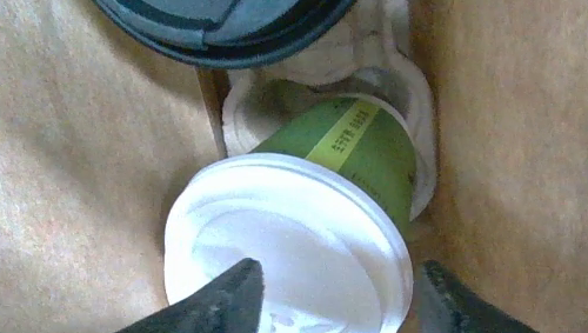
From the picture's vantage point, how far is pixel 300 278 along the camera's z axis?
0.149m

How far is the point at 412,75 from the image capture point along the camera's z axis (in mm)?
212

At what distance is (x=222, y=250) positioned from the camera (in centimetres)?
15.7

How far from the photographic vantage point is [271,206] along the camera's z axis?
145 millimetres

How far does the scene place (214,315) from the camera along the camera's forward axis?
101 millimetres

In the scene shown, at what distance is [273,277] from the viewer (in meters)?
0.153

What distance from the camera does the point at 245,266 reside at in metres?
0.137
